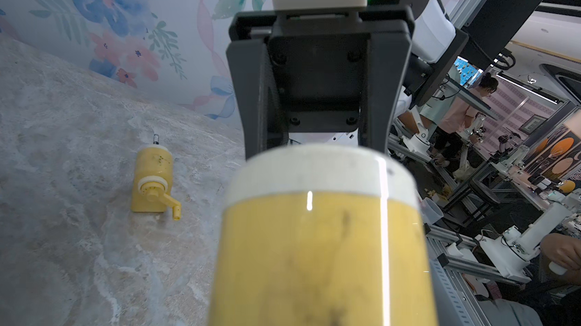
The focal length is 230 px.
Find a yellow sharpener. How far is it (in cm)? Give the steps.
Pixel: (152, 180)
Opposite edges: (156, 212), (159, 145)
Apparent size = √((159 - 156)² + (212 - 145)²) = 67 px
Physical size ≈ 9.7 cm
Depth = focal length · physical size / apparent size = 230 · 9.7 / 67 = 33.3 cm
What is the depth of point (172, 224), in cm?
36.7
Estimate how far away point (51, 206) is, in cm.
30.5
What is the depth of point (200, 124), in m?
0.569
